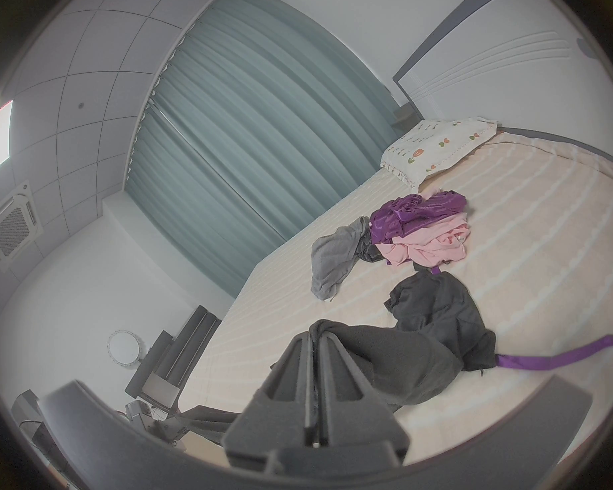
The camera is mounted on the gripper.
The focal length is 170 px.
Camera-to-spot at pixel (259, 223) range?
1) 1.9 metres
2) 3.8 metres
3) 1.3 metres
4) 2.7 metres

1)

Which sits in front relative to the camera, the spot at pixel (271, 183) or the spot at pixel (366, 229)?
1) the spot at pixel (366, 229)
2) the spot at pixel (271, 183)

1)

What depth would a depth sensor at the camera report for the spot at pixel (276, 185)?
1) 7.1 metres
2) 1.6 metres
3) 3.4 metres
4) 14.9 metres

2)

